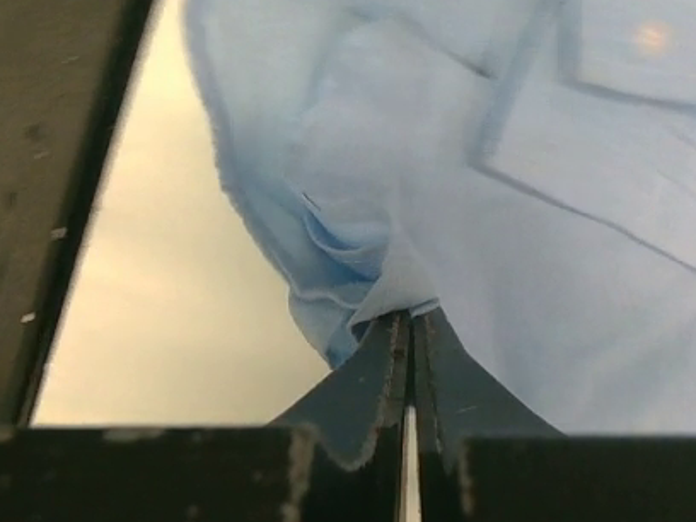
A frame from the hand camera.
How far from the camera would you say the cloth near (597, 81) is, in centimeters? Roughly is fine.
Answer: 19
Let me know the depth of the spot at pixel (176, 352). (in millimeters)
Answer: 201
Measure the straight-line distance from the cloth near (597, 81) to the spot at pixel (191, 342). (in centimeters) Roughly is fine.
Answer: 14
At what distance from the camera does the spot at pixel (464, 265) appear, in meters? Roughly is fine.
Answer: 0.20
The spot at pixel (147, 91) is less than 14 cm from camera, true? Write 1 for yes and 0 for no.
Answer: 0
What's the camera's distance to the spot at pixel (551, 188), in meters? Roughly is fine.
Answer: 0.20
